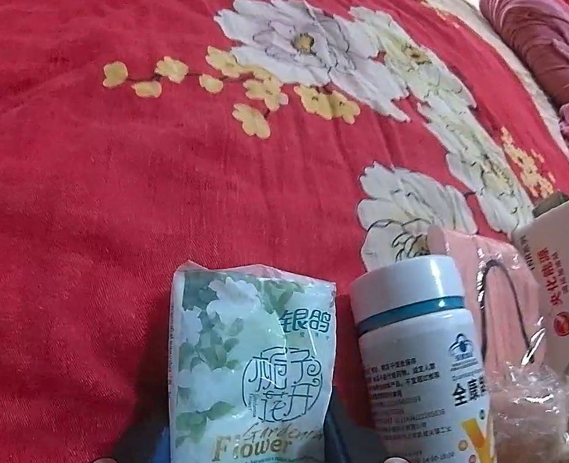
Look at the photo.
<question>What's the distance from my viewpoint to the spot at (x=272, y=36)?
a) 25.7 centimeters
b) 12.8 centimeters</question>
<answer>a</answer>
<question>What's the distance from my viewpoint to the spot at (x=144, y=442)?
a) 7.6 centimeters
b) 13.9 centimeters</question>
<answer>a</answer>
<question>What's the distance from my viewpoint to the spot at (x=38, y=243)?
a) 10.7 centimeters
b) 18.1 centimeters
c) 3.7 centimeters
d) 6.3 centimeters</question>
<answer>a</answer>
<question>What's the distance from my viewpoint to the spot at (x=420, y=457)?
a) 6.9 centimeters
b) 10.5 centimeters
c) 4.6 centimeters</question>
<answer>b</answer>
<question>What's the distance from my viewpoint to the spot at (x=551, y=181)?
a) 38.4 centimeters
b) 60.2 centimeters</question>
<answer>a</answer>
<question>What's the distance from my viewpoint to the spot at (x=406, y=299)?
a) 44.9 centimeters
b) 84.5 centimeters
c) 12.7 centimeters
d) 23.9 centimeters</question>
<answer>c</answer>
